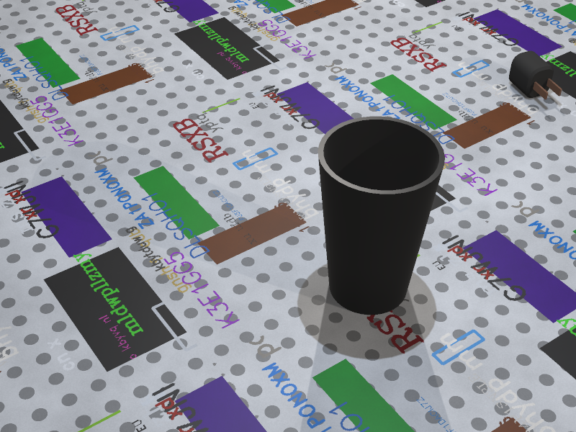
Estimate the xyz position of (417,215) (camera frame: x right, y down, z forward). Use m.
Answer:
(0.070, 0.000, 0.485)

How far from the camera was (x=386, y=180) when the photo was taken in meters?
0.535

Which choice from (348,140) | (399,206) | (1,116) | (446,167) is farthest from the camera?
(1,116)

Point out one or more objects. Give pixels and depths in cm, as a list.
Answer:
- cup (374, 219): 47.8 cm

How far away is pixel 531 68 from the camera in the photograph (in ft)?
2.289

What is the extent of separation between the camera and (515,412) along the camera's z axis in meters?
0.488

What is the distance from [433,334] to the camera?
529 mm

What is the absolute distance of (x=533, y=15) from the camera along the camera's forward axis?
2.666 ft

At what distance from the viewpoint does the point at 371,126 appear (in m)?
0.515

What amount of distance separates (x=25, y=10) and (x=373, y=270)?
468 mm

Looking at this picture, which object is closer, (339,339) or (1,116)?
(339,339)

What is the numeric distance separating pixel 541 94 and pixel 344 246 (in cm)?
27.6

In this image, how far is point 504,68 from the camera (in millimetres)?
746

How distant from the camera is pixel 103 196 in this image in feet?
2.032

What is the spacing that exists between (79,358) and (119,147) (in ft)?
0.648

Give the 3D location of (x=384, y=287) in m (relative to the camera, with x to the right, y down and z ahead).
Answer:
(0.056, 0.042, 0.522)

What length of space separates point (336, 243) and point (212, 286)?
93mm

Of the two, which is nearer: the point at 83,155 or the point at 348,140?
the point at 348,140
